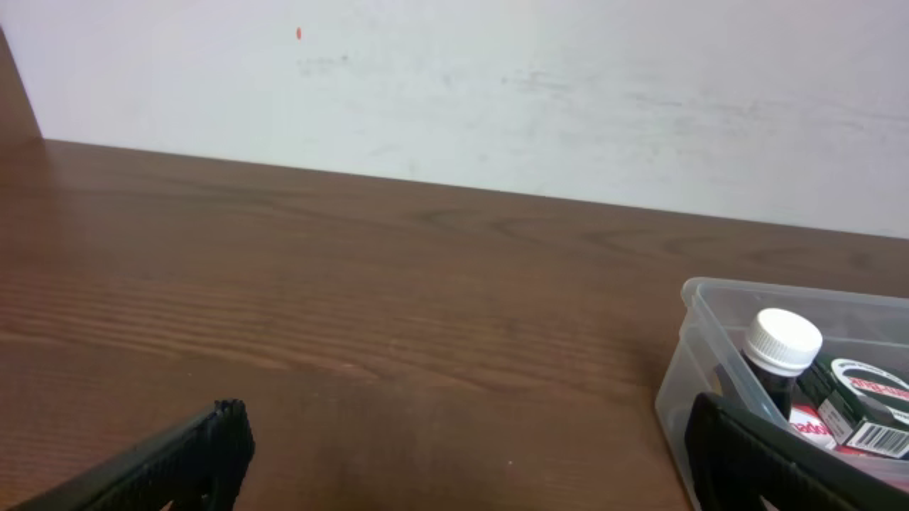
In this image, the depth of the small dark green Zam-Buk box located at (857, 392) is roughly 0.27 meters.
Relative to my fingers, the small dark green Zam-Buk box located at (857, 392) is on my right.
With respect to the fingers, the container located at (859, 320) is located on the right.
The container located at (859, 320) appears at a camera distance of 0.30 meters.
